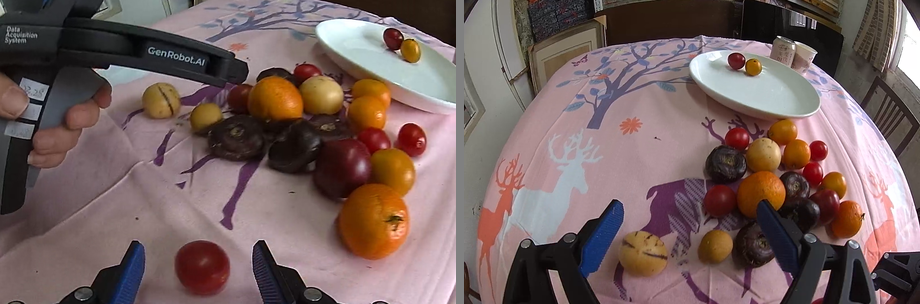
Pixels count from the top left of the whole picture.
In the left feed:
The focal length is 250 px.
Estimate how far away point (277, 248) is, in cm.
14.4
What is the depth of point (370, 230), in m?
0.108
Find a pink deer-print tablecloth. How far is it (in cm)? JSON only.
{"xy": [157, 199], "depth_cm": 18.1}
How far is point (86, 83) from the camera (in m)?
0.133
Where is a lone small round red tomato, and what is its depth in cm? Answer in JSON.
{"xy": [202, 267], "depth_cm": 12.1}
